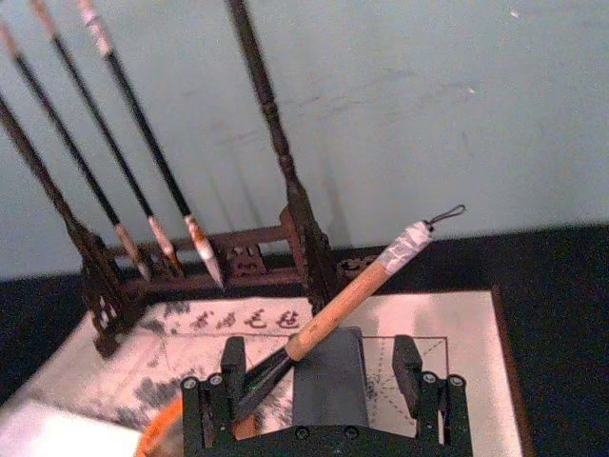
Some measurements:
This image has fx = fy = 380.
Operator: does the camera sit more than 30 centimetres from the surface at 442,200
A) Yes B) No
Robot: A)
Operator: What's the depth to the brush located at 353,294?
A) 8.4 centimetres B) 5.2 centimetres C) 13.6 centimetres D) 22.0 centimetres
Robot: D)
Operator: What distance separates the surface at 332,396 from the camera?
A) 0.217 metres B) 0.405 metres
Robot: A)
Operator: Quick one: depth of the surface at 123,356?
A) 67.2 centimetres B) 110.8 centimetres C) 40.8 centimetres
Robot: C)
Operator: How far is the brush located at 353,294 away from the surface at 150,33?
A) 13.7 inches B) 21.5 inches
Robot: A)
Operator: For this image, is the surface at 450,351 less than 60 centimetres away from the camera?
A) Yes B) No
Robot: A)
